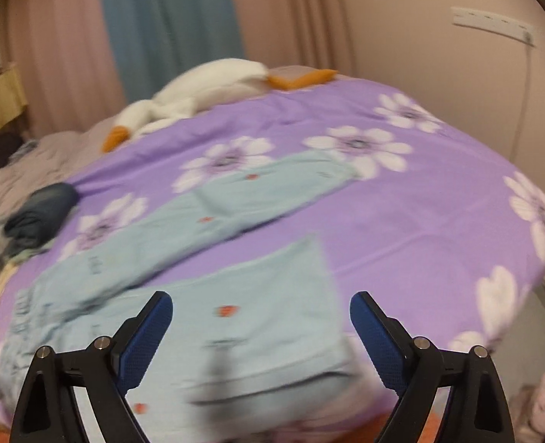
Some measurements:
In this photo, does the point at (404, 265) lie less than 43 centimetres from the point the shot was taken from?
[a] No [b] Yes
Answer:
[b]
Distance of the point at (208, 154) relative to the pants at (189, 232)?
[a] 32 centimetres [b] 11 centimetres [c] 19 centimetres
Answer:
[a]
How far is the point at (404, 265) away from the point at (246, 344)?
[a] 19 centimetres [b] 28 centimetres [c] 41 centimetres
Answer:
[a]
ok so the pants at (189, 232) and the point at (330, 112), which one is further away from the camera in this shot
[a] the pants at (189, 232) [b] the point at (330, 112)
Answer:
[b]
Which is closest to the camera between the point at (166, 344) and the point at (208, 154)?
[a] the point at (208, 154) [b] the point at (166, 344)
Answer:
[b]
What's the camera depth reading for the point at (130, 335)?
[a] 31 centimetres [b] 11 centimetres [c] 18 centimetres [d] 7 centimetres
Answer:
[d]
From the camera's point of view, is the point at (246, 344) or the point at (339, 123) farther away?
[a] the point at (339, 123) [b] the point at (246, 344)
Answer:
[a]
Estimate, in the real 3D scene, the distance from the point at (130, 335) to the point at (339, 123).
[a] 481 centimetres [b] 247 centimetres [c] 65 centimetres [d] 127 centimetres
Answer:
[c]
